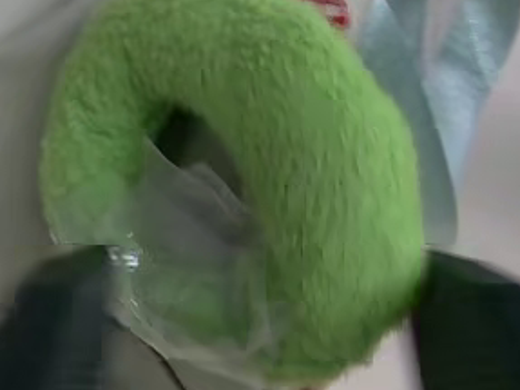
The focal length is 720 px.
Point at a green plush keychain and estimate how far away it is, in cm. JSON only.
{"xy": [198, 39], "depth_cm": 9.5}
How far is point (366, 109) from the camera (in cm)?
8.6
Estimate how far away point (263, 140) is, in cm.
9.2
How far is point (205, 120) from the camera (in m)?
0.104
